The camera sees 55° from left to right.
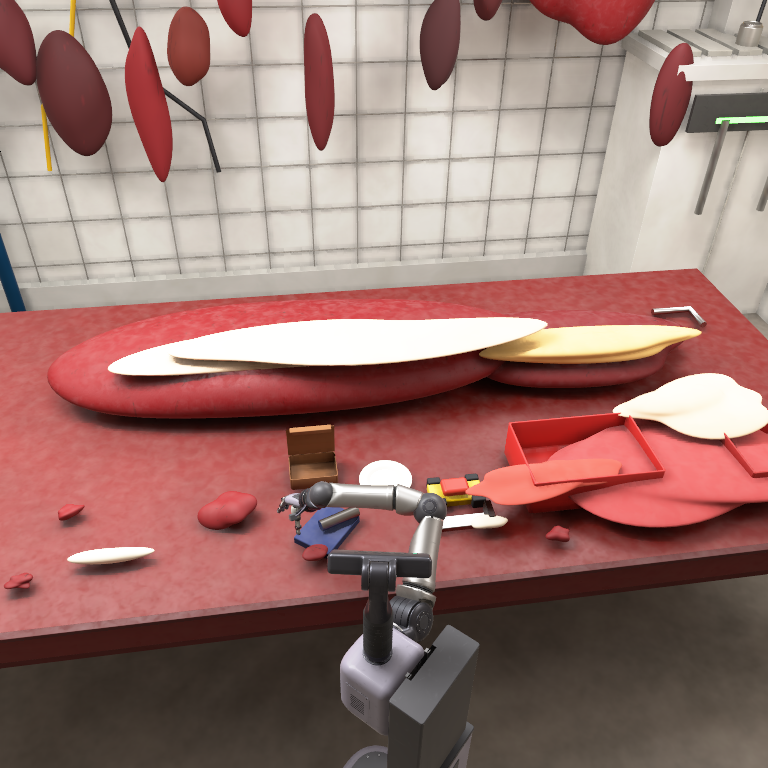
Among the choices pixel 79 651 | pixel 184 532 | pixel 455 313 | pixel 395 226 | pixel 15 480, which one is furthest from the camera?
pixel 395 226

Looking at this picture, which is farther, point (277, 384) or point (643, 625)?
point (643, 625)

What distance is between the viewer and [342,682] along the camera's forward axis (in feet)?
5.61

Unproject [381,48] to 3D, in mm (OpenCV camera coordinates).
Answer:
(-15, -1950, 4257)

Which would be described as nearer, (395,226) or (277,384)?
(277,384)

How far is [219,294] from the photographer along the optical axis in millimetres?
5004

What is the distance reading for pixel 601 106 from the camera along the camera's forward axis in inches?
183.30

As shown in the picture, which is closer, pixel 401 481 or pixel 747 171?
pixel 401 481

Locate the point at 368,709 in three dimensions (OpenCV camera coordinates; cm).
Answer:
(-3.5, 74.5, 167.6)

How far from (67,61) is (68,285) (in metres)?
1.63

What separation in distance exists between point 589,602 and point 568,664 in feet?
1.07

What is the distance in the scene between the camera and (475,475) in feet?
8.08

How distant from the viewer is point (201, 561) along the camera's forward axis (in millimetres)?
2214

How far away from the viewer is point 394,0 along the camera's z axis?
411.2 cm

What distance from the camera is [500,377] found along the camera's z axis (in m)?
2.80

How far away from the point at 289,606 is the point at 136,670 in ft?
3.75

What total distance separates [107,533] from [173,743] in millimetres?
901

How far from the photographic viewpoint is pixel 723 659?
2.93 metres

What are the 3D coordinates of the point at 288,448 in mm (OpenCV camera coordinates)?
(-324, 219, 2483)

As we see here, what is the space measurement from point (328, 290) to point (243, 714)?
9.986ft

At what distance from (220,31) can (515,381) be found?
2.73m

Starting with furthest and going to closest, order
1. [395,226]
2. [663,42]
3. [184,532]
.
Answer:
[395,226] → [663,42] → [184,532]

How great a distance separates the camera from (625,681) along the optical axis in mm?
2853
